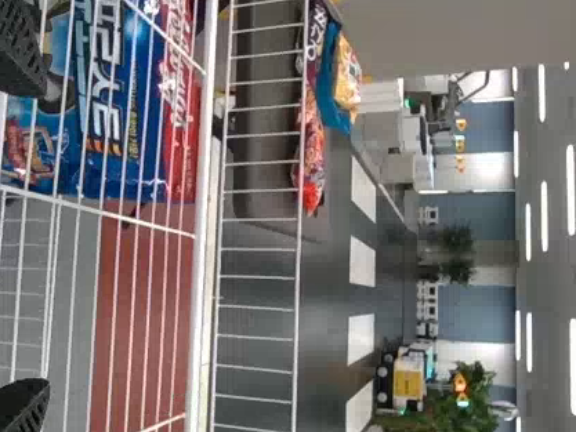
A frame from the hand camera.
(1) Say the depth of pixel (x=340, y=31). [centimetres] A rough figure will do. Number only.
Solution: 158
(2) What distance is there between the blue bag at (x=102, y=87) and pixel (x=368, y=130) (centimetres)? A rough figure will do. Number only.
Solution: 613
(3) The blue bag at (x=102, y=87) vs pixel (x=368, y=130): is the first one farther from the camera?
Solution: no
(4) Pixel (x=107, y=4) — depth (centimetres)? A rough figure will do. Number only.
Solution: 46
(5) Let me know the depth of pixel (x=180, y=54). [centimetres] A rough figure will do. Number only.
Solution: 51
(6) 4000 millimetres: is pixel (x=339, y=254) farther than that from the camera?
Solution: yes
